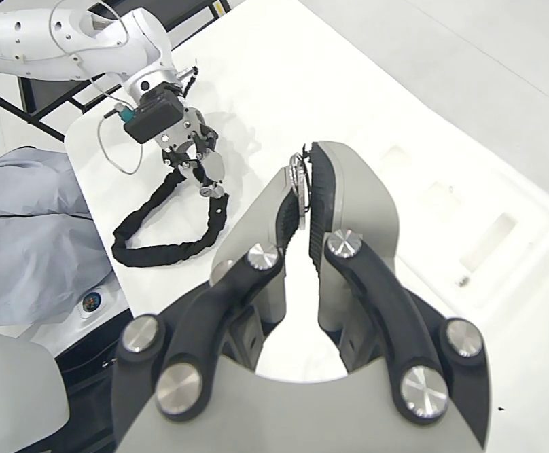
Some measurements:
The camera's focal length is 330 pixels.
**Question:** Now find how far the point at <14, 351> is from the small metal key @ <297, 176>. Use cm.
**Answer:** 61.8cm

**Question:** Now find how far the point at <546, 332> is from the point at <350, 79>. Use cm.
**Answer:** 49.4cm

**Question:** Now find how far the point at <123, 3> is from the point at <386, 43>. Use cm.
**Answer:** 105.4cm

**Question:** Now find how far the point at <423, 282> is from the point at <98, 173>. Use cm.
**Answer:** 62.7cm

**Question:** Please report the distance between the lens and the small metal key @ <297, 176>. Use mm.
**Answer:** 114mm

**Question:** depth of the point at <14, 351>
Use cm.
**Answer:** 54.4cm

